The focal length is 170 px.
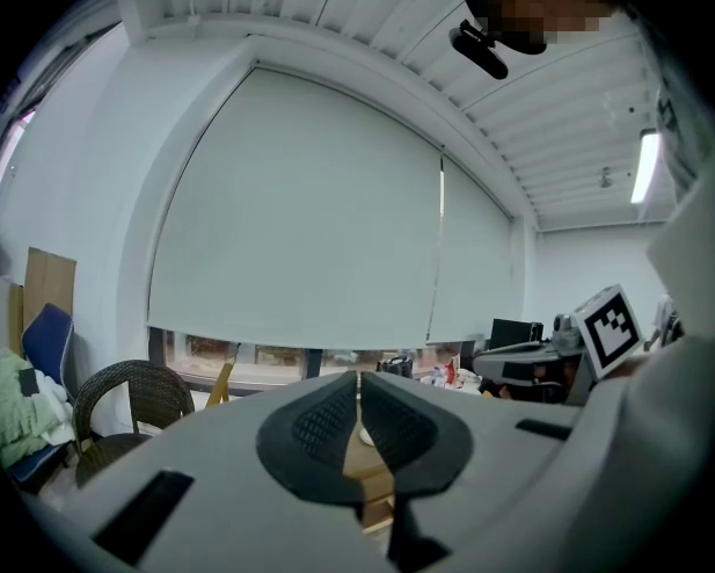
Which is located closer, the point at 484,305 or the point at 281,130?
the point at 281,130

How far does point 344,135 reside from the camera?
96.7 cm

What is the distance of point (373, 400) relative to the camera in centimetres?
9.4

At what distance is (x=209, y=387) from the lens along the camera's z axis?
729 mm

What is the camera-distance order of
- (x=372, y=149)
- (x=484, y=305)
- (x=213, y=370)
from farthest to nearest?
(x=484, y=305), (x=372, y=149), (x=213, y=370)

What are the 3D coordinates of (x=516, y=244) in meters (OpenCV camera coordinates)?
(2.553, -0.682, 2.210)

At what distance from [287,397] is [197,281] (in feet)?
3.026

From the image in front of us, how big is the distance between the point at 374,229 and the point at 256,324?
2.835ft

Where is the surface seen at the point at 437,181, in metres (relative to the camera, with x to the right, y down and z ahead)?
(0.722, -0.949, 1.365)

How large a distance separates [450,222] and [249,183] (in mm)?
1564

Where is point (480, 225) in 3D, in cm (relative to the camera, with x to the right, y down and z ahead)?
(142.5, -70.8, 173.2)

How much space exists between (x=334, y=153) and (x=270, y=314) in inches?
40.28

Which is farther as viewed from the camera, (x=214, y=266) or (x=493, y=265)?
(x=493, y=265)

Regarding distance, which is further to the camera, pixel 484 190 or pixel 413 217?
pixel 484 190

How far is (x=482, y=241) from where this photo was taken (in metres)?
1.745

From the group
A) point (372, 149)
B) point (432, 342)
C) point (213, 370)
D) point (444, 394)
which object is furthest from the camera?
point (432, 342)

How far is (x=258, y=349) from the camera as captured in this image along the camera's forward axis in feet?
3.492

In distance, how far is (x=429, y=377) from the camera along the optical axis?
1.372 meters

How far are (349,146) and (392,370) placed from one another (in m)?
1.501

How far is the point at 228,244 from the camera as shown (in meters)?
0.715

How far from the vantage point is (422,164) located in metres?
1.283

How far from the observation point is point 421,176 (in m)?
1.272

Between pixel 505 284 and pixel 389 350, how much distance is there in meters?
2.105
